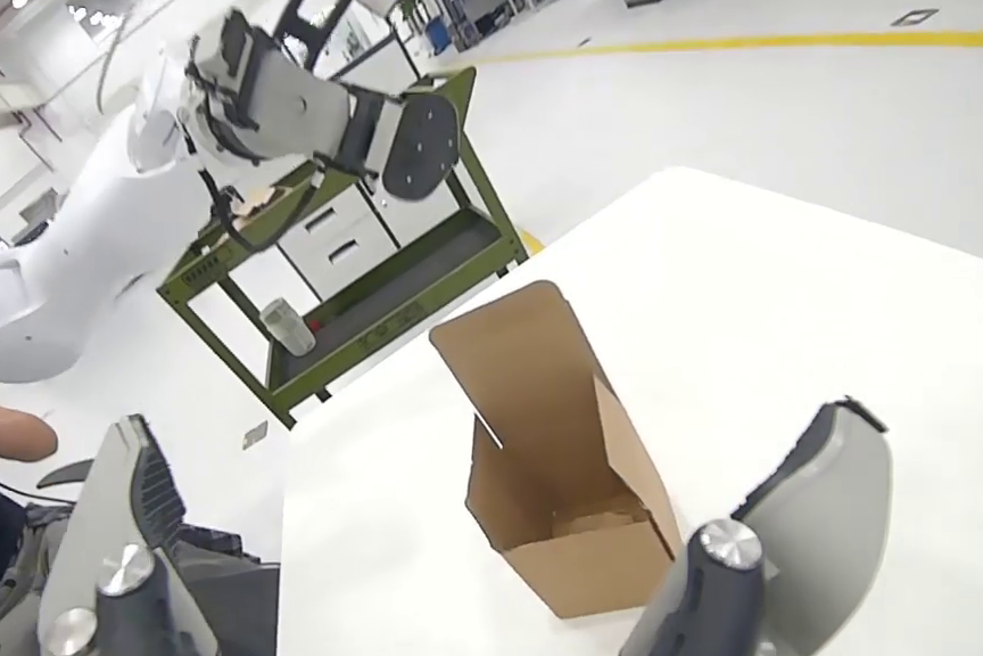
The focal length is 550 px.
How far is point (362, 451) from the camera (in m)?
0.59
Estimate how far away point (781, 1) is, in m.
2.48
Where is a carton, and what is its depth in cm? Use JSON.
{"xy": [566, 493], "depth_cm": 37.2}
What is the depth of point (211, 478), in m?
2.05
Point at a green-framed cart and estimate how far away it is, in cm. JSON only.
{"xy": [454, 268], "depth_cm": 119.7}
